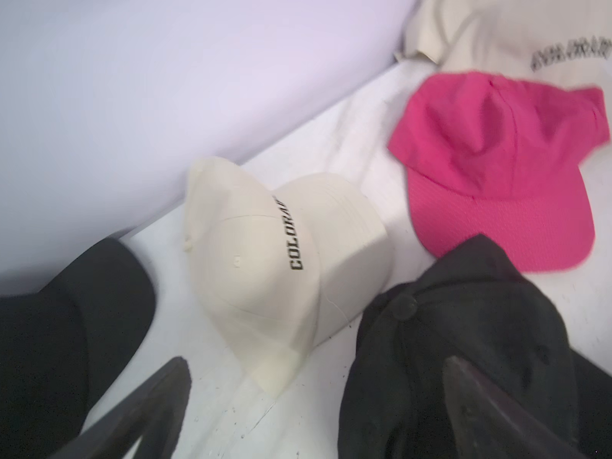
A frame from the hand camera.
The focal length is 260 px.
Comparing how far pixel (359, 37) and pixel (56, 96) are from the camera, the farther is pixel (359, 37).
Comparing how far pixel (279, 212) and pixel (535, 413) are from the camera, the farther is pixel (279, 212).
In camera coordinates, pixel (574, 35) has a depth of 271 millimeters.
The depth of pixel (309, 386) is 244 millimeters.
The scene depth at pixel (342, 356) is 248 millimeters.
